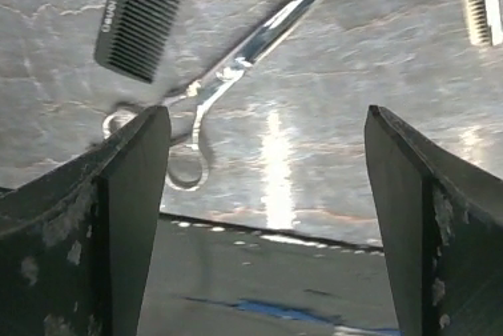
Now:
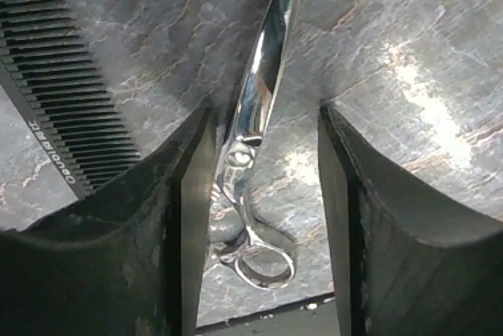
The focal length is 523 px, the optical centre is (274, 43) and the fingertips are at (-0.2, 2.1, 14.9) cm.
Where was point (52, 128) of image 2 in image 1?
out of view
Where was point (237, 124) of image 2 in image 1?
[242, 49]
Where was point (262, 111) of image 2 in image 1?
[265, 50]
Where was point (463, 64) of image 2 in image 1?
[401, 96]
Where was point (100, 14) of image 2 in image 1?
out of view
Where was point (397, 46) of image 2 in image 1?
[374, 62]
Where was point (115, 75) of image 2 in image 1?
out of view
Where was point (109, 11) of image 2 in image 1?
out of view
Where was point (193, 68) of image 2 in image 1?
[249, 4]
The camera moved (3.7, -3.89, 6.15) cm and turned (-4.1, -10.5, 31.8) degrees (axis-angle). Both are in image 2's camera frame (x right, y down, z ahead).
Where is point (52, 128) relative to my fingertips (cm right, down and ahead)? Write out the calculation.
In image 1: out of view, so can't triangulate
Estimated depth ≈ 15.5 cm
Right of the camera = (x − centre x) × depth / focal length = (52 − 274) × 15.5 / 523 = -6.6 cm
Down from the camera = (y − centre y) × depth / focal length = (128 − 43) × 15.5 / 523 = 2.5 cm
Offset = (right, down, depth) − fingertips = (-6.6, 2.5, 15.5) − (-0.2, 2.1, 14.9) = (-6.4, 0.4, 0.6) cm
Would the fingertips close on that exact spot? no
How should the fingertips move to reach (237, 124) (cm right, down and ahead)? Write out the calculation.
In image 1: (242, 49)
Lens distortion: small
With the camera's turn undone = (242, 49) rotated by (4.1, 10.5, -31.8) degrees = (331, 3)
Parallax in y = 3 − 124 = -121 px
Pixels from centre = 3 − 43 = -40 px
Depth = (focal length × move down − pixels from centre × move ahead) / parallax = (523 × (-3.89) − (-40) × 6.15) / (-121) = (-2034.47 − (-246)) / (-121) = -1788.47 / (-121) = 14.8 cm
Right of the camera = (x − centre x) × depth / focal length = (237 − 274) × 14.8 / 523 = -1.0 cm
Down from the camera = (y − centre y) × depth / focal length = (124 − 43) × 14.8 / 523 = 2.3 cm
Offset = (right, down, depth) − fingertips = (-1.0, 2.3, 14.8) − (-0.2, 2.1, 14.9) = (-0.8, 0.2, -0.1) cm
Would the fingertips close on that exact spot? yes
